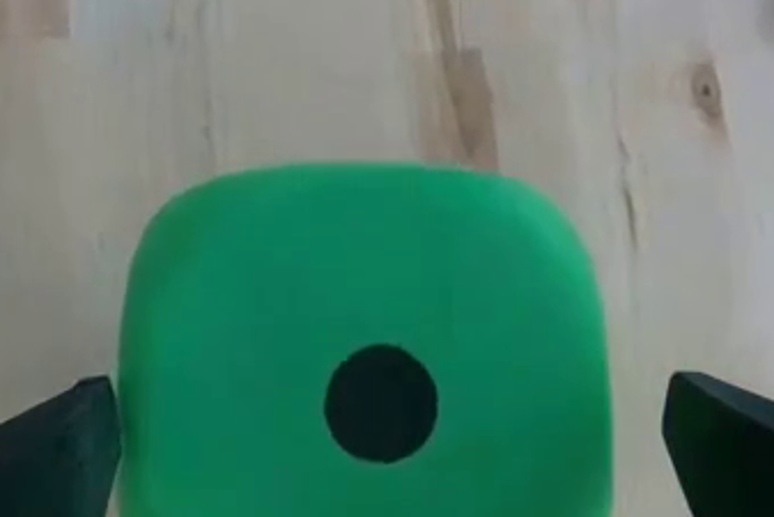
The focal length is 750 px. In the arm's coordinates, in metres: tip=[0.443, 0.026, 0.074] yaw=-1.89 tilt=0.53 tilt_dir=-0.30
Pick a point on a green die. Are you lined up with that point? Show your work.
Green die: at (364, 398)
Spot straight below the gripper: (415, 419)
Gap right in the image ≈ -0.008 m
Gap up in the image ≈ 0.004 m
Image right, in the arm's axes = (cos(yaw), sin(yaw)) = (cos(-1.89), sin(-1.89)) = (-0.314, -0.949)
Image up, in the arm's axes = (-sin(yaw), cos(yaw)) = (0.949, -0.314)
Move = gap right * image right + gap up * image up = -0.008 * (-0.314, -0.949) + 0.004 * (0.949, -0.314) = (0.006, 0.006) m
New position = tip + move = (0.443, 0.026) + (0.006, 0.006) = (0.449, 0.032) m
Distance to move = sqrt(0.006^2 + 0.006^2) = 0.008 m
Lined up (within 0.02 m)? 0.008 < 0.02, so yes
